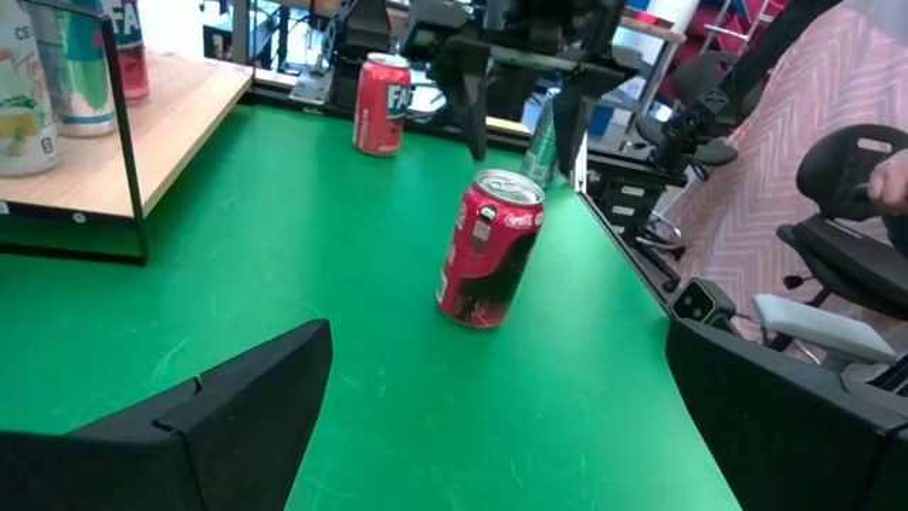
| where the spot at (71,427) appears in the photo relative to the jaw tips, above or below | below |
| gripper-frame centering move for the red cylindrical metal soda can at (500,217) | right by 1.9cm; down by 3.1cm |
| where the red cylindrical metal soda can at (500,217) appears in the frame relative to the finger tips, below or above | above |
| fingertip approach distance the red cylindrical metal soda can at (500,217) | 23.0cm |
